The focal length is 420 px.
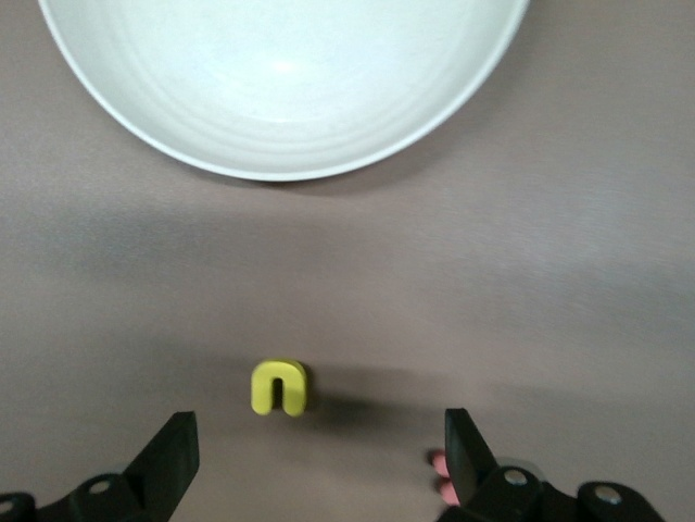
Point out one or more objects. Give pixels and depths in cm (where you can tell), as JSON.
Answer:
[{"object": "red letter", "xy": [440, 469]}, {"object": "cream-white plate", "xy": [282, 76], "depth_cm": 18.6}, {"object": "small yellow letter", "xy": [279, 371], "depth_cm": 18.9}]

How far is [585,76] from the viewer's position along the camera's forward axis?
18.6 cm

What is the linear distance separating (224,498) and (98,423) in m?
0.071

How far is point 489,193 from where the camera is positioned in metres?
0.190

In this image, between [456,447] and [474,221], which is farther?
[474,221]

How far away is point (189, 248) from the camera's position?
196 millimetres

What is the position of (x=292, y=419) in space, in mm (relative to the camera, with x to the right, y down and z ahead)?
(-27, 74, 198)

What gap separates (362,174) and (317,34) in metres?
0.065

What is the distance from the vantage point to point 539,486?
10.0 cm

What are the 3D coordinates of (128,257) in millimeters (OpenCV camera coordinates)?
(-105, -3, 198)

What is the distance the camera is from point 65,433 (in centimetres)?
20.3

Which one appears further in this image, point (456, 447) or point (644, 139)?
point (644, 139)

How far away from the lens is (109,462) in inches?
7.97

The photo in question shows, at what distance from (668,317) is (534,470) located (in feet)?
0.304

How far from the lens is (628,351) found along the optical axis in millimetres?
190

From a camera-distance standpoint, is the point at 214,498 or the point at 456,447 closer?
the point at 456,447

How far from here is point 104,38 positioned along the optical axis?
0.177 meters

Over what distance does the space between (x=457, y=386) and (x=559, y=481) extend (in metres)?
0.065
